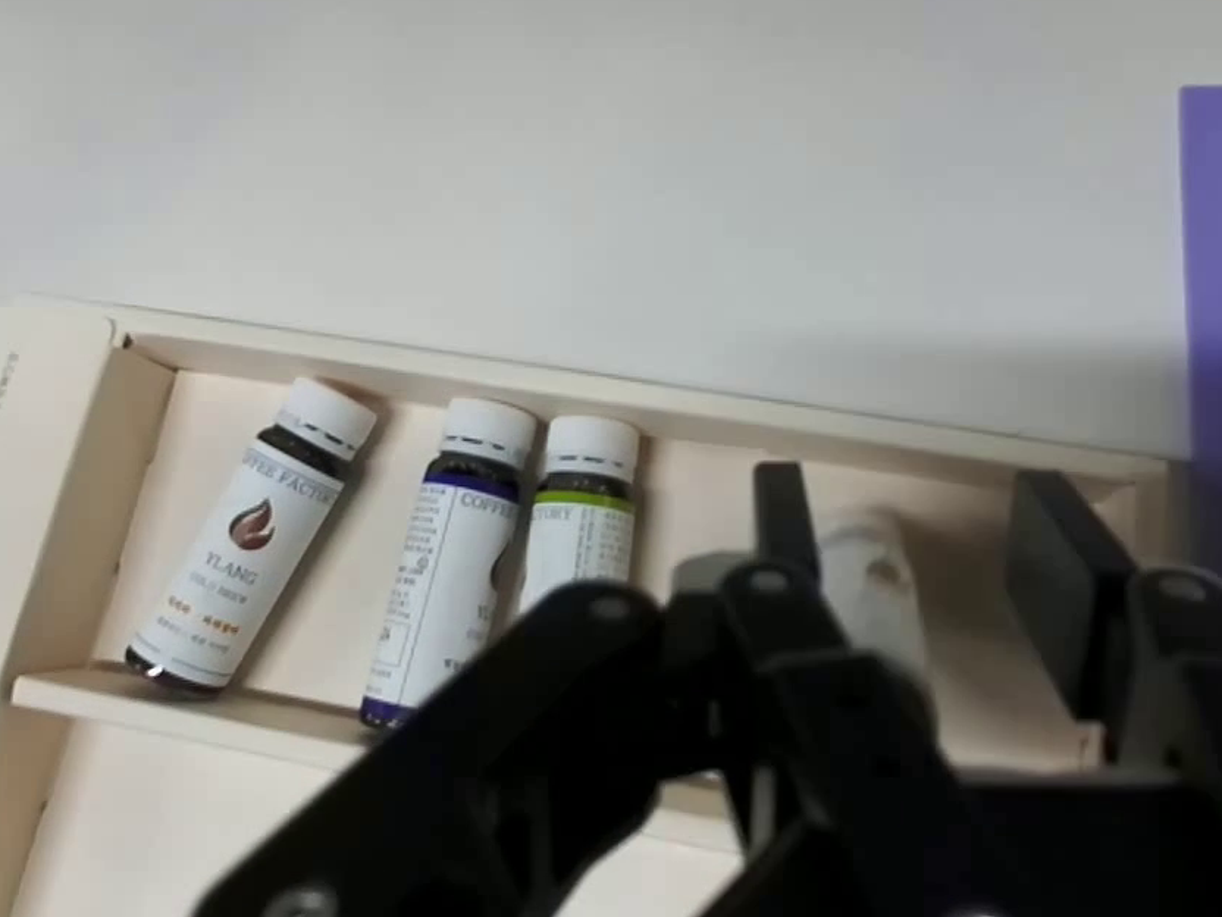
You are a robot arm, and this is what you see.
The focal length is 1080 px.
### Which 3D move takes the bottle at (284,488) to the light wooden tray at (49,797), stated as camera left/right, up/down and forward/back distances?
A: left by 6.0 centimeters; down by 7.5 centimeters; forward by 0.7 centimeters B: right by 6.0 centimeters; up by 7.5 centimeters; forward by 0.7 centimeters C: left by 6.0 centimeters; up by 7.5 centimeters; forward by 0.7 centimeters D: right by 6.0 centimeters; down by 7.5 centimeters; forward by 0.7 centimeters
A

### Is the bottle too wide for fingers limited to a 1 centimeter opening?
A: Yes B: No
A

